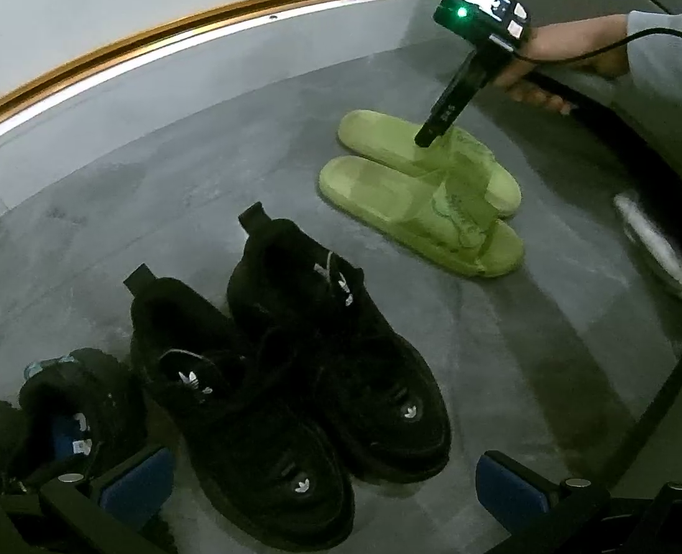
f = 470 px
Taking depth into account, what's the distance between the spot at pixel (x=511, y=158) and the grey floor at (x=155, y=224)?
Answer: 47.3 cm.
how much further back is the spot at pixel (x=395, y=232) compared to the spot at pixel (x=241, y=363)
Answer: 18.1 cm.
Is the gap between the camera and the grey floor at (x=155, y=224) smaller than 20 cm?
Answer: No.
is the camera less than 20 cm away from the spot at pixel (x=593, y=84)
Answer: No.
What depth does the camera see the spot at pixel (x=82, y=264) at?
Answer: 44.6 cm.
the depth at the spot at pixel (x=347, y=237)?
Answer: 50.1 cm.
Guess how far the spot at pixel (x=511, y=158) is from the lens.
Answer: 61.1 cm.
